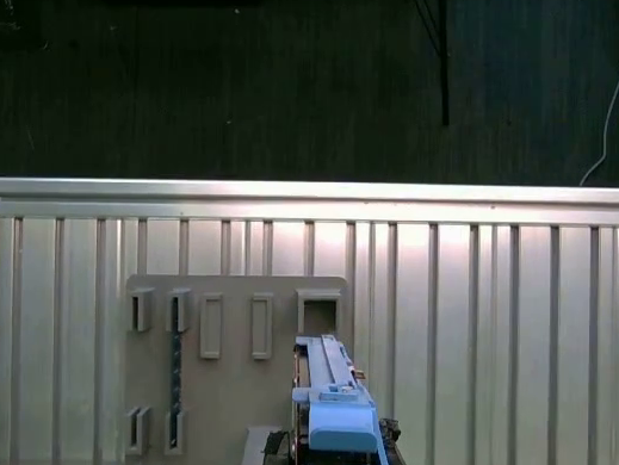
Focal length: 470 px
deeper of the spot at [301, 205] and the disk @ [338, 421]	the spot at [301, 205]
the spot at [427, 287] camera range	45.3 centimeters
the grey holder plate @ [236, 358] camera distance	43.2 centimeters
the spot at [105, 400]/the spot at [518, 23] farther from lens	the spot at [518, 23]
the spot at [292, 23] depth (from camera)	130.0 centimeters
distance between the disk @ [338, 421] and the grey holder plate @ [236, 358]	32.5 centimeters
measured depth of the spot at [484, 55]	132.9 centimeters
distance the spot at [474, 143] to the spot at [484, 55]	24.9 centimeters
